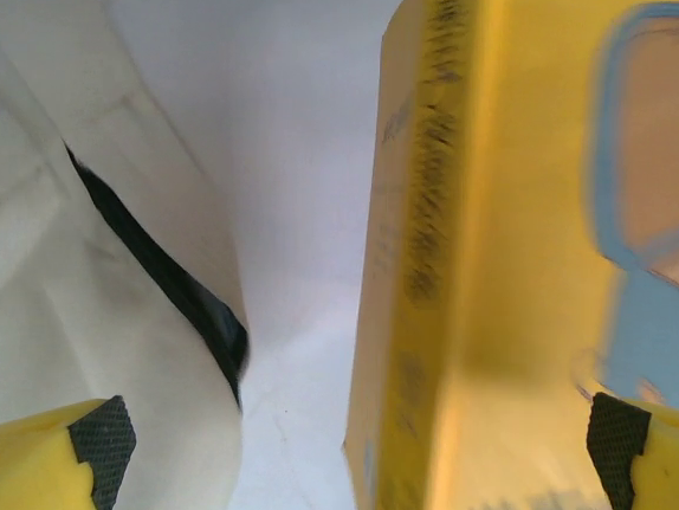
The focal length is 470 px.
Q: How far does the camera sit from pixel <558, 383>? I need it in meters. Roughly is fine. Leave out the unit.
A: 0.10
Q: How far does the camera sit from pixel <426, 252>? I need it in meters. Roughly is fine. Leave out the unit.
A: 0.10
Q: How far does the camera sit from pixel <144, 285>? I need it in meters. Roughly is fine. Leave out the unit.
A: 0.20
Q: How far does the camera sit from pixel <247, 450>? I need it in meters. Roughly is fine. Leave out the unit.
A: 0.27
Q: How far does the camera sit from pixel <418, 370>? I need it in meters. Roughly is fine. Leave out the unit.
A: 0.10
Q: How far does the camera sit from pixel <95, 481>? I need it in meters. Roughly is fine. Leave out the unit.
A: 0.09
